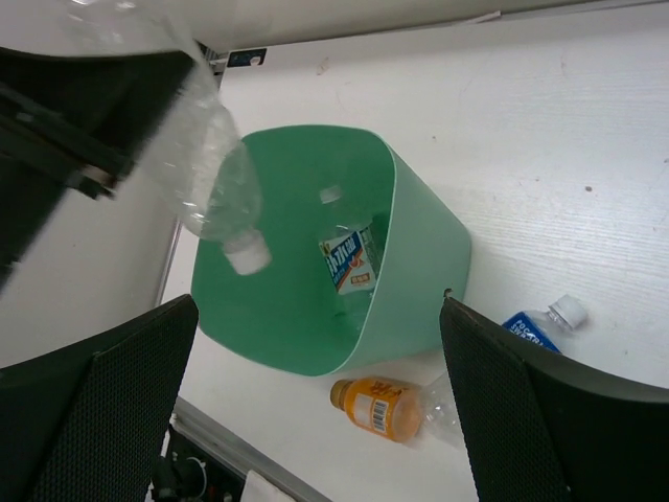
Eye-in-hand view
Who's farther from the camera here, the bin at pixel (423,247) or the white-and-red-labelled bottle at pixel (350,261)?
white-and-red-labelled bottle

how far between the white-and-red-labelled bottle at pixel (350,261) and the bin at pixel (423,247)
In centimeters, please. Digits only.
14.8

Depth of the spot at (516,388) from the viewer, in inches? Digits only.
3.4

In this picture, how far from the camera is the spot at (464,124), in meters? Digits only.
0.549

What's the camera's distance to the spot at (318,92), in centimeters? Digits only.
70.1

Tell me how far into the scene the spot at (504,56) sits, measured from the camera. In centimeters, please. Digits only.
53.2

